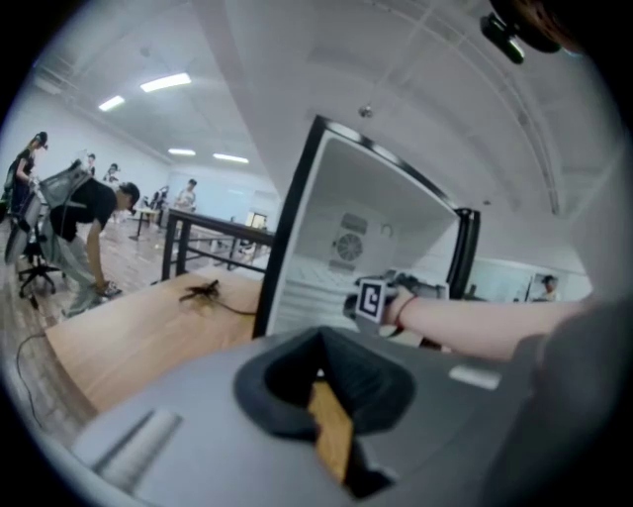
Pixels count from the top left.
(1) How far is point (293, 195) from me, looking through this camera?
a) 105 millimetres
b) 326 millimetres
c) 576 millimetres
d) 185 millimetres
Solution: d)
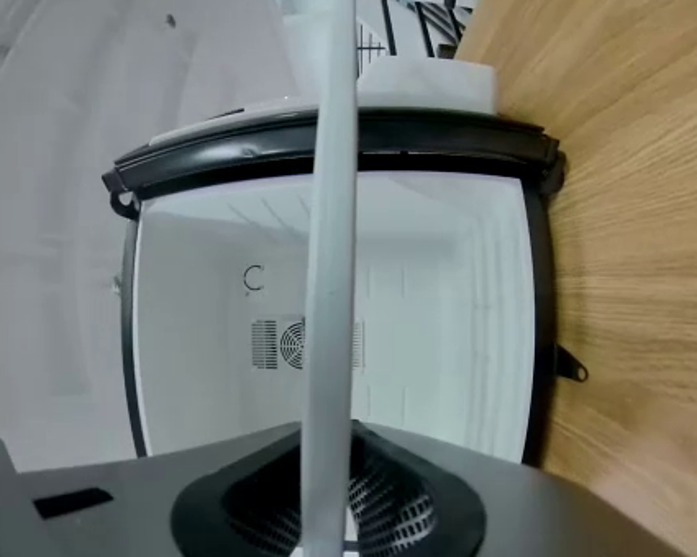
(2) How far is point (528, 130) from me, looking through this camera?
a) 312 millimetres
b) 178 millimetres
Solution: b)
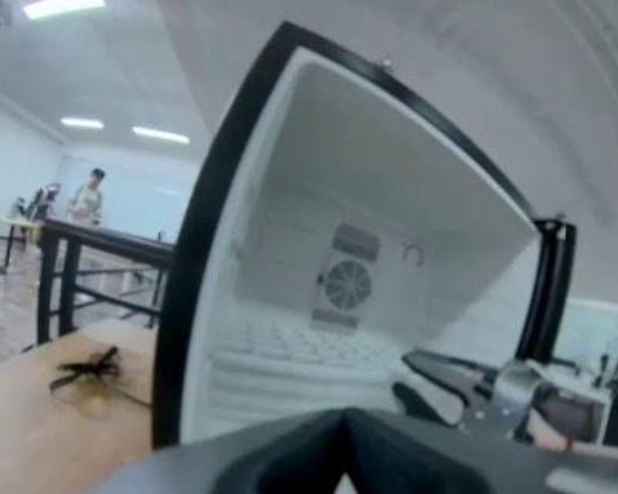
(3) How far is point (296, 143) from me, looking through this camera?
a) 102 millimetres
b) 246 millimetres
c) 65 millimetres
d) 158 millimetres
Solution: b)
